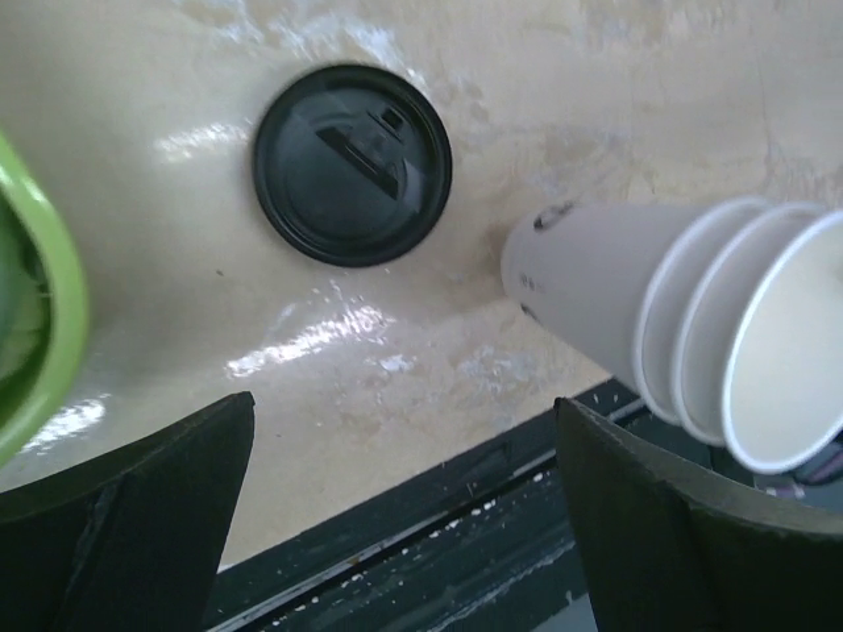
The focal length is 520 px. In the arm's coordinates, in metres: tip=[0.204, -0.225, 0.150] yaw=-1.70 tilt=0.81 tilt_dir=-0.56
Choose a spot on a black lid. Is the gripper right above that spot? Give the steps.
Black lid: at (352, 148)
Going straight down, the gripper lands at: (308, 337)
Error right in the picture ≈ 0.019 m
Error up in the picture ≈ 0.094 m
Picture right, in the arm's axes = (cos(yaw), sin(yaw)) = (cos(-1.70), sin(-1.70)) = (-0.129, -0.992)
Picture up, in the arm's axes = (-sin(yaw), cos(yaw)) = (0.992, -0.129)
Move = error right × picture right + error up × picture up = 0.019 × (-0.129, -0.992) + 0.094 × (0.992, -0.129) = (0.091, -0.031) m
Goal = tip + move = (0.204, -0.225) + (0.091, -0.031) = (0.295, -0.256) m
Length of the move = √(0.091² + (-0.031)²) = 0.096 m
Lined up (within 0.02 m)? 0.096 ≥ 0.02, so no
